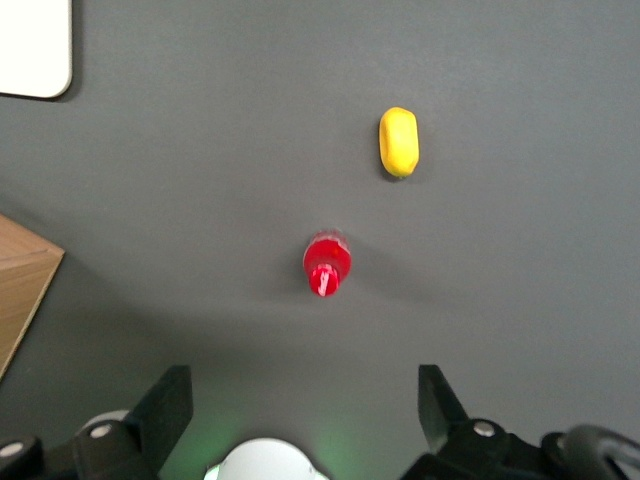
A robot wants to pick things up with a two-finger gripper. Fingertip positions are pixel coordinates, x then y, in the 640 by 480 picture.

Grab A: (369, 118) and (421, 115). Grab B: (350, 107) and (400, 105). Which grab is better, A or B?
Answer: A

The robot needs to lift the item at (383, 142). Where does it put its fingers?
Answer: [[371, 145], [421, 141]]

